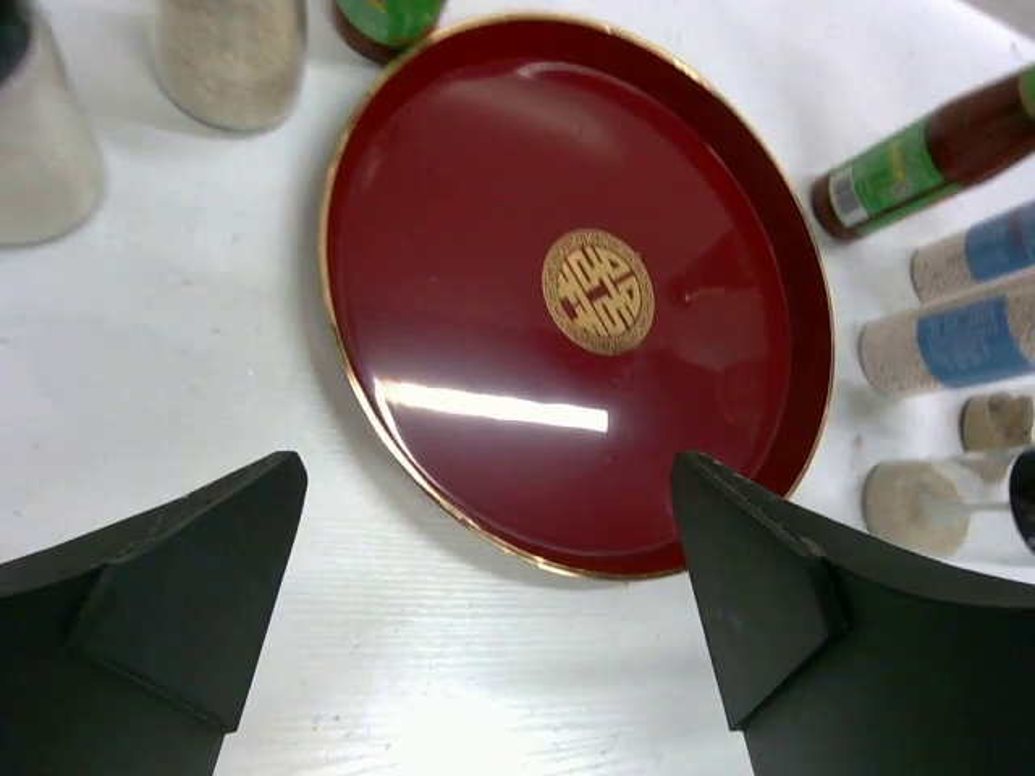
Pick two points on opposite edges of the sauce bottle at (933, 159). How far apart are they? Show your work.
Real size ~ 4.8 cm
Opposite edges: (915, 122), (951, 194)
Apparent size = sqrt((951 - 915)**2 + (194 - 122)**2) = 80 px
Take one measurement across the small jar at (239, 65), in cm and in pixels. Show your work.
Real size ~ 5.8 cm
Opposite edges: (157, 65), (303, 65)
Apparent size = 303 - 157 = 146 px
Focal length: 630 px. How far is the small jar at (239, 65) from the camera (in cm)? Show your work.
Depth = focal length * real size / apparent size = 630 * 5.8 / 146 = 25.0 cm
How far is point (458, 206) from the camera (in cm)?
31.9
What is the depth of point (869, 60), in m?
0.492
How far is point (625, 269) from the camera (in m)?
0.353
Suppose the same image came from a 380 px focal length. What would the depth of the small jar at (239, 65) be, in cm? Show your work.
Depth = focal length * real size / apparent size = 380 * 5.8 / 146 = 15.1 cm
